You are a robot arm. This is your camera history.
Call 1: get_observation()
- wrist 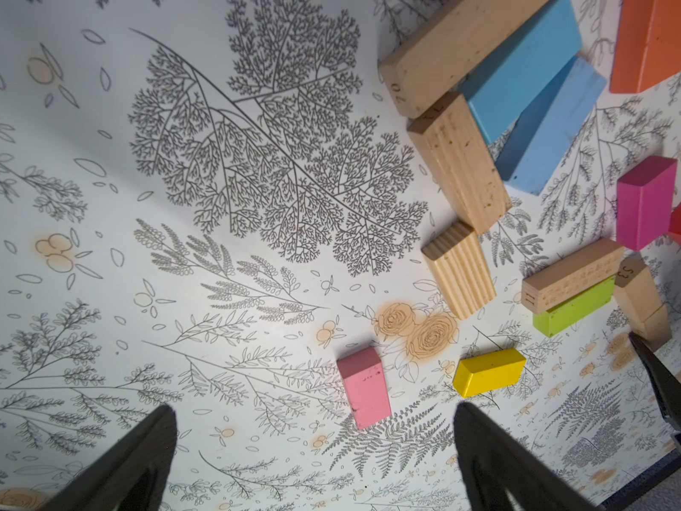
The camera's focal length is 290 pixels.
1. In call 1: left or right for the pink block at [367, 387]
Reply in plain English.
Right, judging by the image.
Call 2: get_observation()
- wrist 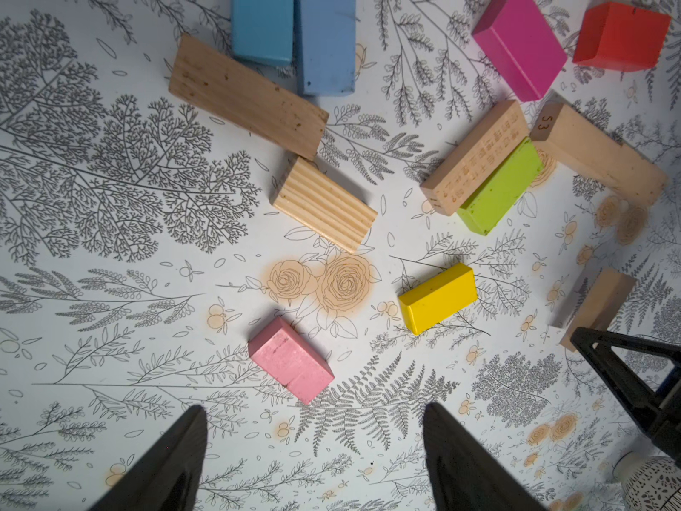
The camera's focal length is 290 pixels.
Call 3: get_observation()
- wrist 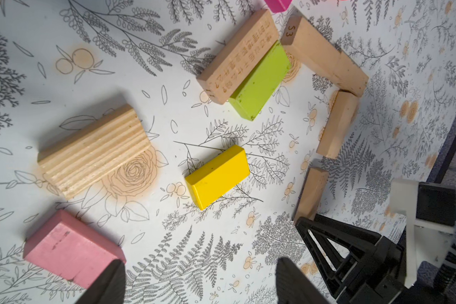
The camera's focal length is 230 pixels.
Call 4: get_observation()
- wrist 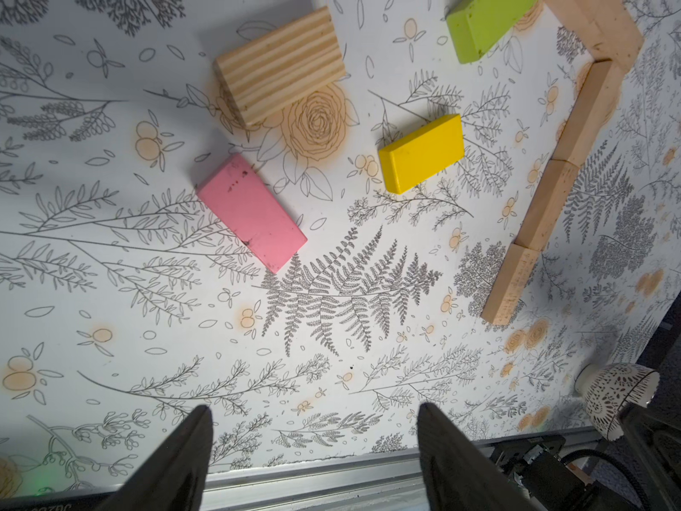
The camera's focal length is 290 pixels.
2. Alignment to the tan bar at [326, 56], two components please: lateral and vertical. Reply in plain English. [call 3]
Just 0.127 m right and 0.051 m up.
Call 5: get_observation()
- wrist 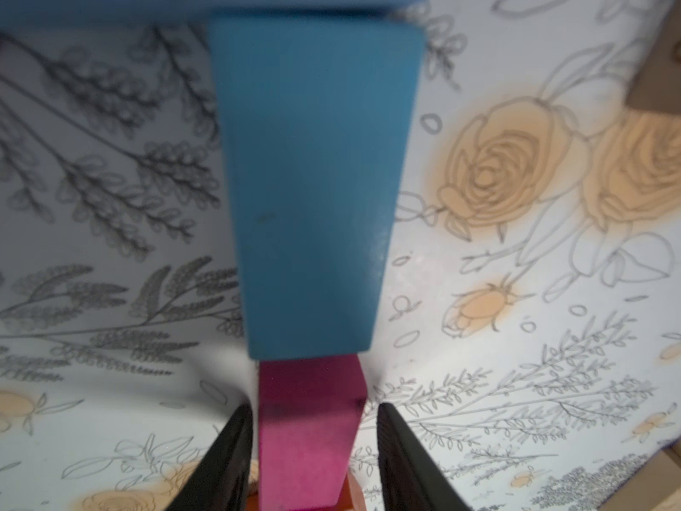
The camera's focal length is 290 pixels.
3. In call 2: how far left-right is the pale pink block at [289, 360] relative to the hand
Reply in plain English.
My estimate is 0.015 m left.
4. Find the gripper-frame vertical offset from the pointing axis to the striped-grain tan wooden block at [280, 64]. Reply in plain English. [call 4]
A correction of 0.102 m up.
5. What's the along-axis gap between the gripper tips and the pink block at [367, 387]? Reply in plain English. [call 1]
The pink block at [367, 387] is 0.077 m ahead.
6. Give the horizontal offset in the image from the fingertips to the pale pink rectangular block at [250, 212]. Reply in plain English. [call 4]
0.032 m left, approximately.
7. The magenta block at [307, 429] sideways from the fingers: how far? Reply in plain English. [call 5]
0.001 m left to line up with the magenta block at [307, 429].
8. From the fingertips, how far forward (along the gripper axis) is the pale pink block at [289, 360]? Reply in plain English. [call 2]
0.078 m or so.
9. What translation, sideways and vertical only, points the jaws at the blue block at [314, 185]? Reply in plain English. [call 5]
Jog 0.000 m right and 0.077 m up.
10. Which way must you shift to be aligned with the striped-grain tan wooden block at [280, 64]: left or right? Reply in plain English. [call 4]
Hmm, left.
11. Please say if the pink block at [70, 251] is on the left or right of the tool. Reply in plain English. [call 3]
Hmm, left.
